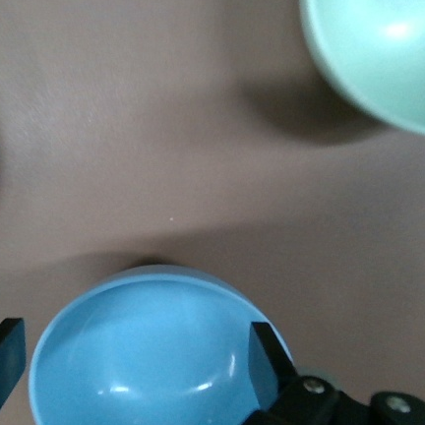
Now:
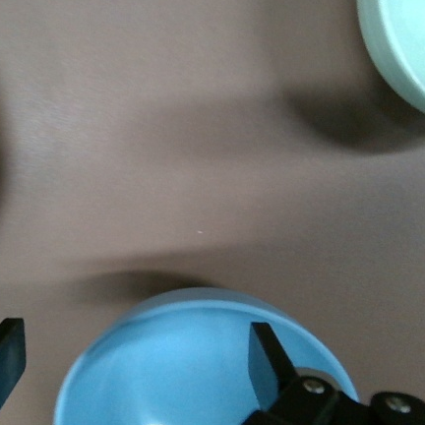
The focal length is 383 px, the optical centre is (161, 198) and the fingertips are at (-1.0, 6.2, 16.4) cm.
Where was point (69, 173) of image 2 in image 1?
[52, 168]
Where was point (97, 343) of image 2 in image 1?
[67, 314]
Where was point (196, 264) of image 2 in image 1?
[169, 247]
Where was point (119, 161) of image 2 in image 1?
[97, 156]
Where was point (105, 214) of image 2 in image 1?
[86, 204]
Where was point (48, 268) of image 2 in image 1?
[36, 253]
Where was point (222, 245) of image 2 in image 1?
[192, 230]
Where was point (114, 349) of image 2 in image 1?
[83, 319]
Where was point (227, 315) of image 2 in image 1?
[187, 288]
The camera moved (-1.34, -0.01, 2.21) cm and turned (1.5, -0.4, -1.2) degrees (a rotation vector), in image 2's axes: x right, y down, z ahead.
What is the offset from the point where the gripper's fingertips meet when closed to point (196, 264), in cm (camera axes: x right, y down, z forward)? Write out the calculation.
Same point in image 1: (169, 247)
Lens distortion: small
Without the rotation = (169, 247) rotated by (-1.5, 0.4, 1.2) degrees = (171, 257)
Disparity in x = 171 - 196 = -25 px
Pixels from centre = 171 - 161 = 10 px
Depth = (focal length · move right - pixels from centre · move ahead) / disparity = (383 · (-1.34) - 10 · 2.21) / (-25) = (-513.22 - 22.1) / (-25) = -535.32 / (-25) = 21.4 cm
Right of the camera = (x - centre x) · depth / focal length = (196 - 161) · 21.4 / 383 = 2.0 cm
Down from the camera = (y - centre y) · depth / focal length = (264 - 198) · 21.4 / 383 = 3.7 cm
From the fingertips = (right, down, depth) - fingertips = (2.0, 3.7, 21.4) - (-1.0, 6.2, 16.4) = (3.0, -2.5, 5.0) cm
Between the fingers? no
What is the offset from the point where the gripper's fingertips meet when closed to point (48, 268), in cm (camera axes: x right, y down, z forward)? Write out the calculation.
Same point in image 1: (36, 253)
Lens distortion: small
Without the rotation = (36, 253) rotated by (-1.5, 0.4, 1.2) degrees = (37, 261)
Disparity in x = 37 - 48 = -11 px
Pixels from centre = 37 - 161 = -124 px
Depth = (focal length · move right - pixels from centre · move ahead) / disparity = (383 · (-1.34) - (-124) · 2.21) / (-11) = (-513.22 - (-274.04)) / (-11) = -239.18 / (-11) = 21.7 cm
Right of the camera = (x - centre x) · depth / focal length = (48 - 161) · 21.7 / 383 = -6.4 cm
Down from the camera = (y - centre y) · depth / focal length = (268 - 198) · 21.7 / 383 = 4.0 cm
From the fingertips = (right, down, depth) - fingertips = (-6.4, 4.0, 21.7) - (-1.0, 6.2, 16.4) = (-5.4, -2.2, 5.3) cm
Between the fingers? no
